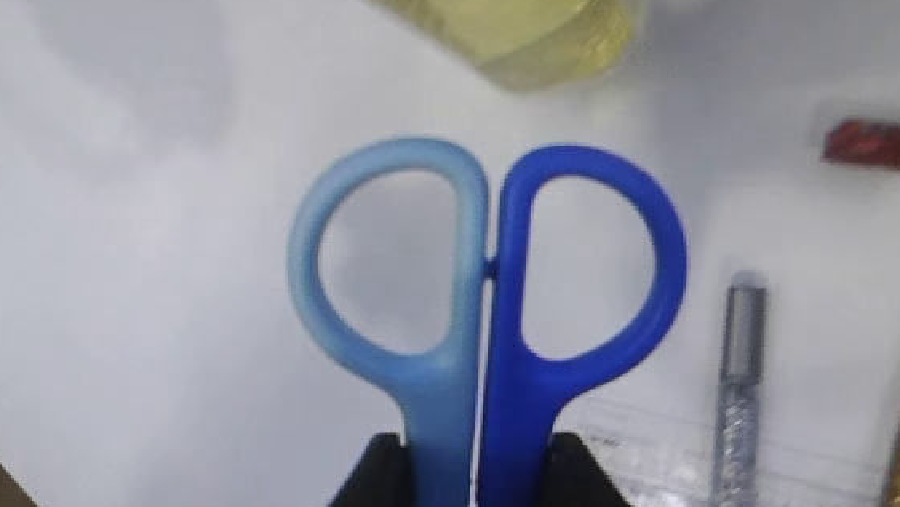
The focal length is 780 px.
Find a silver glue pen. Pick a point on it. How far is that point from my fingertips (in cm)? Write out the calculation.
Where the fingertips would meet: pixel (470, 455), depth ≈ 12.1 cm
Silver glue pen: pixel (736, 445), depth ≈ 27.1 cm
Forward = object depth − fingertip depth = 27.1 − 12.1 = 15.0 cm
Right of the fingertips ≈ 9.0 cm
Down from the fingertips ≈ 2.7 cm
Distance = √(forward² + right² + down²) = √(15.0² + 9.0² + 2.7²) = 17.7 cm
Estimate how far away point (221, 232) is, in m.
0.355
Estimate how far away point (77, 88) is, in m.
0.379
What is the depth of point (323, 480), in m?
0.343
